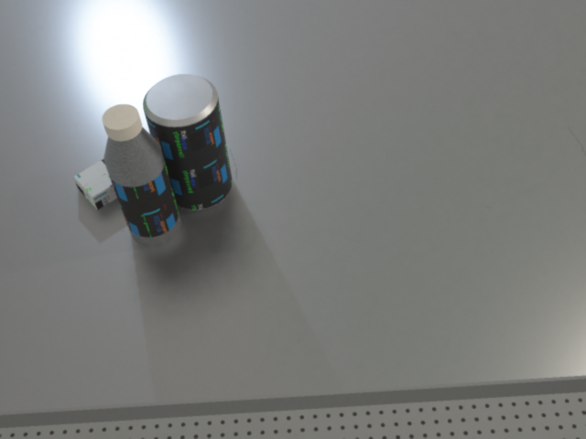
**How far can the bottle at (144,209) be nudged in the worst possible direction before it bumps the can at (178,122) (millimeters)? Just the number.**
4

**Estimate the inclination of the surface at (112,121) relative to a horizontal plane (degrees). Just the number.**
0

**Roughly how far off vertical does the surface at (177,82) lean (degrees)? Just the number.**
90

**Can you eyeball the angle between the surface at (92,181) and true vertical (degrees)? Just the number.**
90

